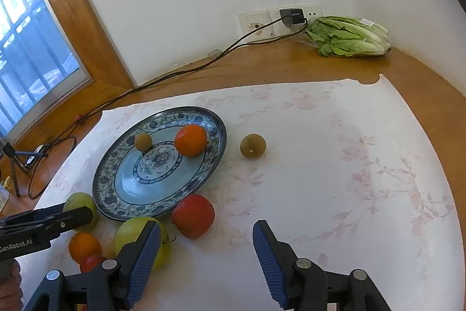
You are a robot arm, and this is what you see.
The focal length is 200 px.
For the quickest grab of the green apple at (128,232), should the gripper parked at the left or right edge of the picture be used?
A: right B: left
B: left
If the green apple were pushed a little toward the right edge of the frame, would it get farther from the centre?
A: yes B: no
B: no
